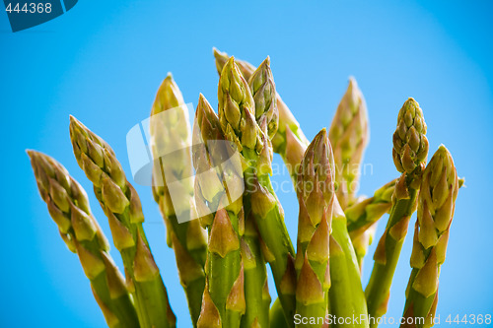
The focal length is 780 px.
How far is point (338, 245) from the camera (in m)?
0.307
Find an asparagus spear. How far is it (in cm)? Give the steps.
Position in the image: (257, 179)
Opposite edges: (228, 61), (293, 323)
Apparent size = sqrt((293 - 228)^2 + (323 - 61)^2) = 270 px
Real size ≈ 10.5 cm
Depth = focal length * real size / apparent size = 780 * 10.5 / 270 = 30.3 cm
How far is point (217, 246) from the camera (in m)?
0.288
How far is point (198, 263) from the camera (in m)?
0.325
